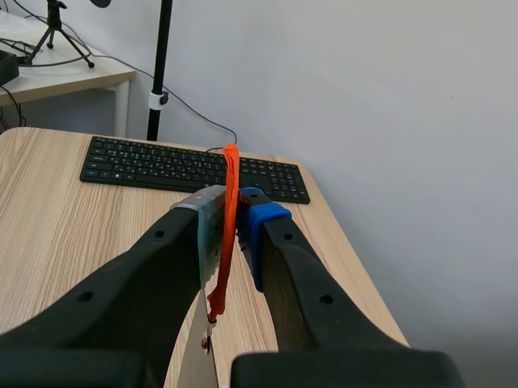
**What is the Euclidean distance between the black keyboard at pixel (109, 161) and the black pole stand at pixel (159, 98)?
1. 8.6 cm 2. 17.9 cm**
2

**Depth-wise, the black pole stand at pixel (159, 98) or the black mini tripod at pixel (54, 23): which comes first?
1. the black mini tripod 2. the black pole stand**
2

